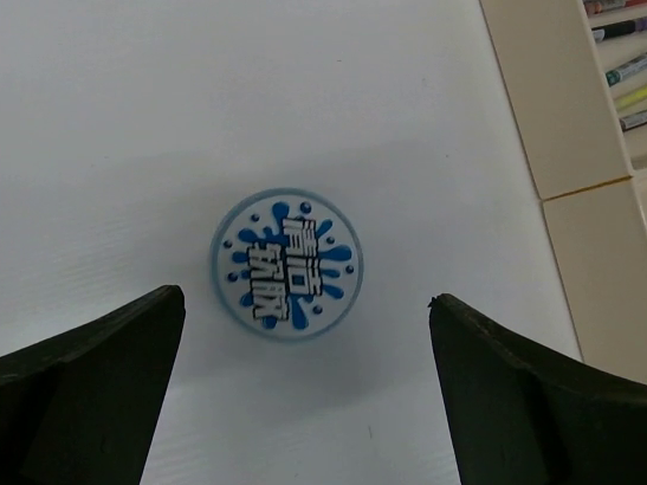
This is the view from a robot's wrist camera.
Of the spot at pixel x=159, y=349 and the spot at pixel x=250, y=253, the one in front from the camera's view is the spot at pixel x=159, y=349.
The spot at pixel x=479, y=13 lies at roughly 296mm from the camera.
The camera is separated from the spot at pixel x=570, y=263 by 276mm.
The spot at pixel x=250, y=253 lies at a distance from the spot at pixel x=479, y=13 of about 211mm.
The camera depth at the spot at pixel x=511, y=46 is 279mm.
Measured in 3D, the distance from the spot at pixel x=159, y=349 to the spot at pixel x=490, y=183 is 227mm.
